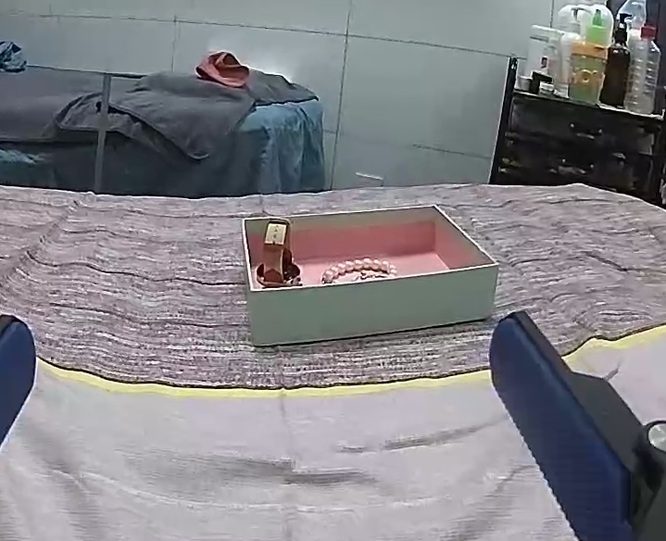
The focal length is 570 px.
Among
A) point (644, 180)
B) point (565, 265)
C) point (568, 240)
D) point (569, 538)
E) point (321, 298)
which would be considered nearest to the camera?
point (569, 538)

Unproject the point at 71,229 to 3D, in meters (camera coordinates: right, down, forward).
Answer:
(-0.284, -0.038, 0.578)

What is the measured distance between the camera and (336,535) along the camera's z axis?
263mm

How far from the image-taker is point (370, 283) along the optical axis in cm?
42.9

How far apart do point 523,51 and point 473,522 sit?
147.6 cm

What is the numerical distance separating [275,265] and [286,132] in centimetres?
79.9

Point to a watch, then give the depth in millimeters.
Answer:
(273, 259), 503 millimeters

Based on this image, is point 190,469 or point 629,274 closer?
point 190,469

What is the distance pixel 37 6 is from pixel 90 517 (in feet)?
7.16

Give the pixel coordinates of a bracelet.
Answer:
(359,270)

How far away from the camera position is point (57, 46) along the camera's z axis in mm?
1850

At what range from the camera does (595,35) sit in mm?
1086

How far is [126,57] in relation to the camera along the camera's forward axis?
1.79 meters

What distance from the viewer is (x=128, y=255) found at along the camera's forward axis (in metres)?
0.54

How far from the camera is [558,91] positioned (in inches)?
42.45

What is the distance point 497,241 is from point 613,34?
803 mm

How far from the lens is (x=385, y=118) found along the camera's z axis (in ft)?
5.38

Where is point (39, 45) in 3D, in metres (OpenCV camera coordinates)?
(-1.137, -0.840, 1.872)

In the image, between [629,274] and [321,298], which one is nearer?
[321,298]
